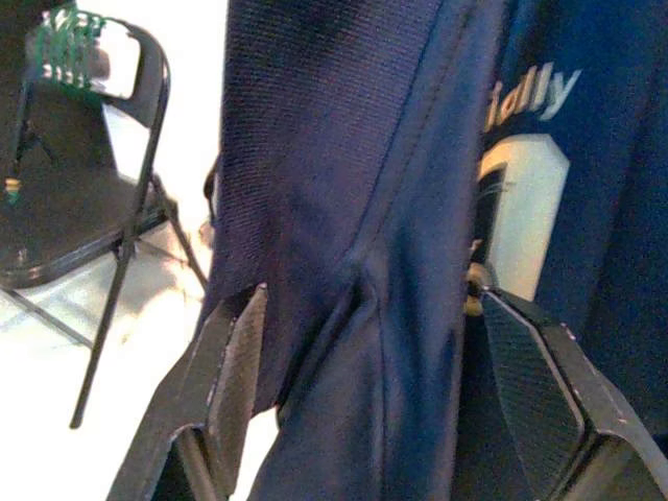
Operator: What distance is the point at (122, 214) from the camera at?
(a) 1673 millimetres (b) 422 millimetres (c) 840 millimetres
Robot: (c) 840 millimetres
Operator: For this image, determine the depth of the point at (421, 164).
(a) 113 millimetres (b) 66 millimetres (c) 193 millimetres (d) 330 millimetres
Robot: (a) 113 millimetres
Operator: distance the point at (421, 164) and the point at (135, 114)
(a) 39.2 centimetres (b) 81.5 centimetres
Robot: (b) 81.5 centimetres
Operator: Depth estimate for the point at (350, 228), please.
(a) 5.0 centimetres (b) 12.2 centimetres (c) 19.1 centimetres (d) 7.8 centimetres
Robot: (b) 12.2 centimetres
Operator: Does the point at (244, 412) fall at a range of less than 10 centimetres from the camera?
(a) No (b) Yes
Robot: (b) Yes
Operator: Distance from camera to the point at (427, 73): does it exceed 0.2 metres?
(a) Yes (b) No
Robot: (b) No
